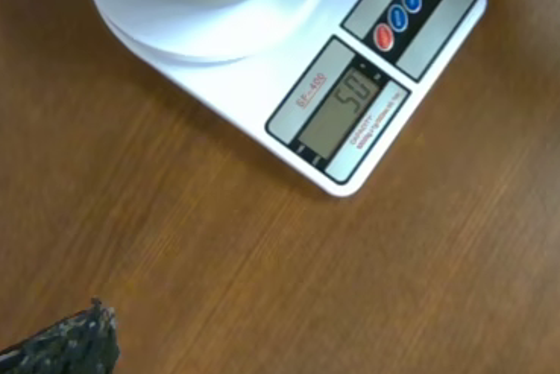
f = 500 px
- Side of the scale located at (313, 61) with respect to the end effector: left or right?
= left
- Vertical offset of the scale w.r.t. gripper axis, gripper frame. Measure in mm. No need to be exact. Number only. Use signs: + is down.
= -3
- how far ahead along the gripper direction is the scale
Measure in mm. No need to be exact. Number only.
= 207
